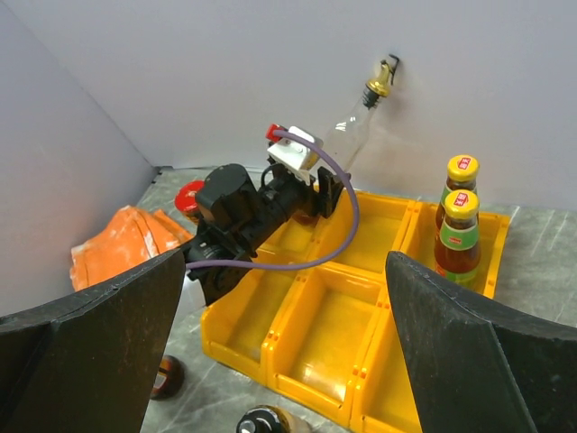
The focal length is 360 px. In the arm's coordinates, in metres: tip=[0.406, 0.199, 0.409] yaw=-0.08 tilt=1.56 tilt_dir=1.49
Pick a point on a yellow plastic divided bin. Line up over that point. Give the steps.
Yellow plastic divided bin: at (383, 403)
Spot straight below the gripper: (391, 418)
Gap right in the picture ≈ -0.006 m
Gap up in the picture ≈ 0.018 m
Picture right, in the arm's axes = (cos(yaw), sin(yaw)) = (cos(-0.08), sin(-0.08)) = (0.997, -0.080)
Picture up, in the arm's axes = (-sin(yaw), cos(yaw)) = (0.080, 0.997)
Move = gap right × picture right + gap up × picture up = -0.006 × (0.997, -0.080) + 0.018 × (0.080, 0.997) = (-0.005, 0.018) m
Goal = tip + move = (0.406, 0.199) + (-0.005, 0.018) = (0.401, 0.217) m
Length of the move = √((-0.005)² + 0.018²) = 0.019 m
Lined up to begin with (within 0.02 m)? 0.019 < 0.02, so yes
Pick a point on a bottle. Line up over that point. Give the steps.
Bottle: at (457, 248)
Spot straight below the gripper: (391, 418)
Gap right in the picture ≈ 0.114 m
Gap up in the picture ≈ 0.146 m
Picture right, in the arm's axes = (cos(yaw), sin(yaw)) = (cos(-0.08), sin(-0.08)) = (0.997, -0.080)
Picture up, in the arm's axes = (-sin(yaw), cos(yaw)) = (0.080, 0.997)
Move = gap right × picture right + gap up × picture up = 0.114 × (0.997, -0.080) + 0.146 × (0.080, 0.997) = (0.125, 0.136) m
Goal = tip + move = (0.406, 0.199) + (0.125, 0.136) = (0.531, 0.335) m
Length of the move = √(0.125² + 0.136²) = 0.185 m
Lined up to begin with (within 0.02 m)? 0.185 ≥ 0.02, so no
